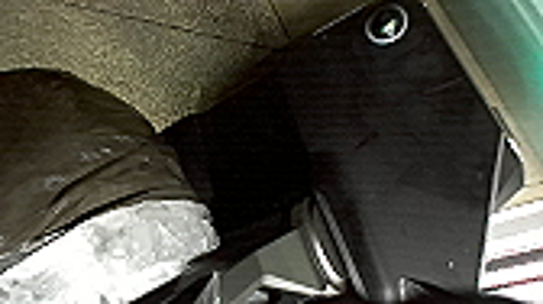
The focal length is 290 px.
For point <202, 108> and point <140, 182>, how much farther from the camera is the first? Tell me briefly.
21.3 inches farther.
For point <521, 215> and point <467, 270>, how much farther from the camera is the first? Tell me briefly.
6.9 inches farther.
For point <266, 166> and point <460, 76>, how much farther from the camera is the first? Tell me briefly.
4.8 inches farther.
